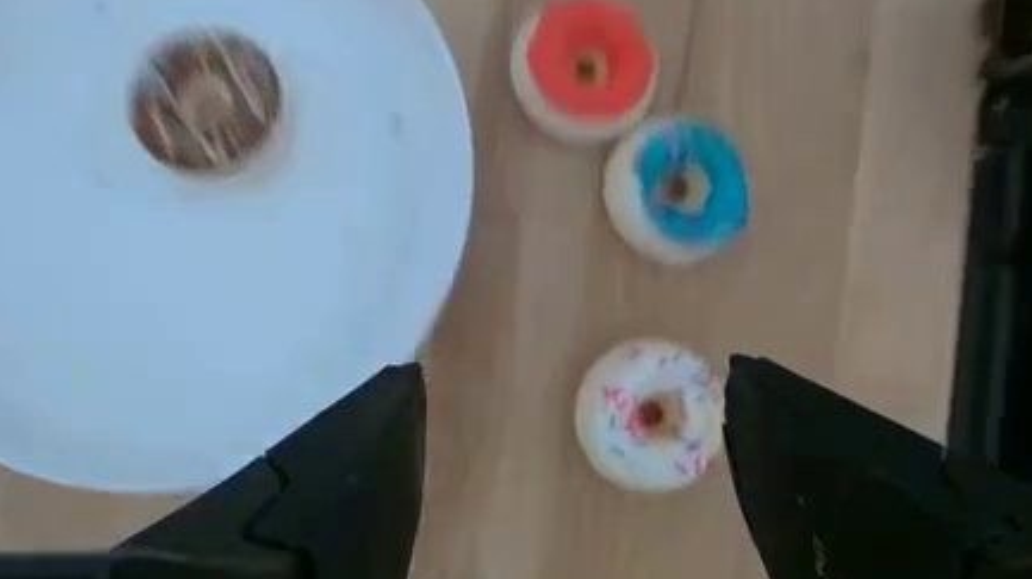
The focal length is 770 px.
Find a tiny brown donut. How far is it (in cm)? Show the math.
Pixel: (208, 79)
Edge pixels: (132, 102), (280, 102)
Apparent size = 280 − 132 = 148 px
Actual size ≈ 4.4 cm
Distance from the camera = focal length × actual size ÷ apparent size = 770 × 4.4 ÷ 148 = 22.9 cm
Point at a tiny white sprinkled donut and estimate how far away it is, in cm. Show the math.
Pixel: (651, 389)
Edge pixels: (649, 339), (649, 489)
Apparent size = 489 − 339 = 150 px
Actual size ≈ 4.7 cm
Distance from the camera = focal length × actual size ÷ apparent size = 770 × 4.7 ÷ 150 = 24.1 cm
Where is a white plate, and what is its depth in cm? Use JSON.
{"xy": [117, 315], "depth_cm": 24.5}
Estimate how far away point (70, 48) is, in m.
0.251
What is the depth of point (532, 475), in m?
0.256
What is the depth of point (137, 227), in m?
0.249
